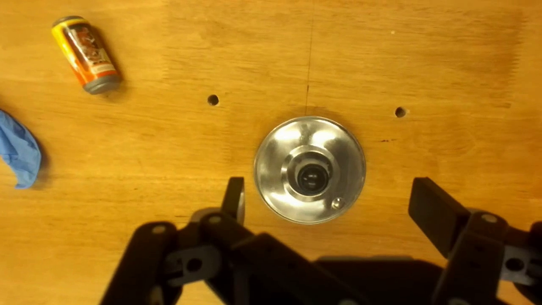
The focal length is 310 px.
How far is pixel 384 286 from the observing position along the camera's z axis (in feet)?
0.278

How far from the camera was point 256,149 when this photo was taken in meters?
0.272

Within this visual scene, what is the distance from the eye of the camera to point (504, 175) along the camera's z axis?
0.878 feet

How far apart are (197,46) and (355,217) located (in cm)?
20.2

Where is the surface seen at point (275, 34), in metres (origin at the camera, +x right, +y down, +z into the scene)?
(0.003, -0.098, 0.254)

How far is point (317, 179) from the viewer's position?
0.243 m

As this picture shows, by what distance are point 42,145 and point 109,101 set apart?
0.077 meters

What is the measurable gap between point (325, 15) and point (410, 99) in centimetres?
9.8

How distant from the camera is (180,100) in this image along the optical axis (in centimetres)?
26.7

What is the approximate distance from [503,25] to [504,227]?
21.1 cm

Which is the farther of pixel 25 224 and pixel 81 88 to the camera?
pixel 25 224

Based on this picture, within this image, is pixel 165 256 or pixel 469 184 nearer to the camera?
pixel 165 256

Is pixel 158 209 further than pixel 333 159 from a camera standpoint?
Yes

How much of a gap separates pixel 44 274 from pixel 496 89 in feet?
1.456

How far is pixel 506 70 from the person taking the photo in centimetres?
25.1

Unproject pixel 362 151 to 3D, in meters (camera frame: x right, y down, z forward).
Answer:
(0.076, -0.003, 0.258)

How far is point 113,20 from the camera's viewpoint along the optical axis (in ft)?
0.846

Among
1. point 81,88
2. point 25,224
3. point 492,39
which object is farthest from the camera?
point 25,224

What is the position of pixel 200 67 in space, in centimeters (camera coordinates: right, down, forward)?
(-5.9, -7.3, 26.1)

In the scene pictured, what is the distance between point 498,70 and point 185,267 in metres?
0.278

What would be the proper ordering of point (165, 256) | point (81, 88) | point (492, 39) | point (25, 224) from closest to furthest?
point (165, 256) → point (492, 39) → point (81, 88) → point (25, 224)

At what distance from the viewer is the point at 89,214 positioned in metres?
0.291

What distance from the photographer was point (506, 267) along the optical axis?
11.2cm
